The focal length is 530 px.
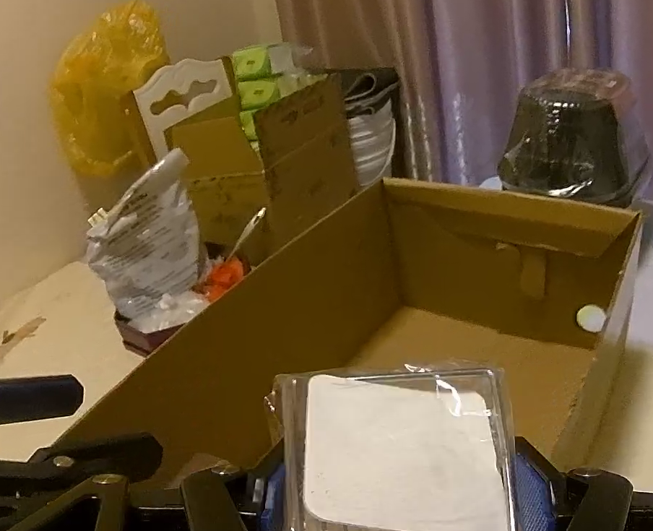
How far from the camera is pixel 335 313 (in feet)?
1.358

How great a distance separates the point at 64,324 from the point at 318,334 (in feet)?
3.407

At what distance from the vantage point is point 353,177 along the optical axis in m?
1.442

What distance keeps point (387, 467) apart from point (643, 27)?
4.500 ft

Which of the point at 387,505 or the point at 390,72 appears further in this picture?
the point at 390,72

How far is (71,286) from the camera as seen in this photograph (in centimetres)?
138.5

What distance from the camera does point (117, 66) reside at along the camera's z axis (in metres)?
1.269

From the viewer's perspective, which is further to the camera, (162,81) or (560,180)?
(162,81)

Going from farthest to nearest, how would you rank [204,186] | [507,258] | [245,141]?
1. [204,186]
2. [245,141]
3. [507,258]

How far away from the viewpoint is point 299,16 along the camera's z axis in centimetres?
173.8

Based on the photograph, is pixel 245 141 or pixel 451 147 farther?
pixel 451 147

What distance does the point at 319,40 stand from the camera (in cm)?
177.0

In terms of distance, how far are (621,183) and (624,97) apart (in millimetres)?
87

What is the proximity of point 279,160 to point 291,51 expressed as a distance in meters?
0.380

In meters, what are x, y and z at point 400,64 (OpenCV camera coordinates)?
(0.204, -0.600, 1.524)

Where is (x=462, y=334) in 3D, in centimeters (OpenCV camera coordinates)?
(11.3, 5.7, 43.8)

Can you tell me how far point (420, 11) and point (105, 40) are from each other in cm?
86.9

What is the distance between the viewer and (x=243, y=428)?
1.146ft

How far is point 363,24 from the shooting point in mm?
1616

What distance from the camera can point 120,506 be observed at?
0.078 metres

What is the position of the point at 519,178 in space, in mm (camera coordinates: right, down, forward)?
(165, -78, 445)

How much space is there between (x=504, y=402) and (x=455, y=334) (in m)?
0.325

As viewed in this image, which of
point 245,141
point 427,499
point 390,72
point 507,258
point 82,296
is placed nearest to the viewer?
point 427,499
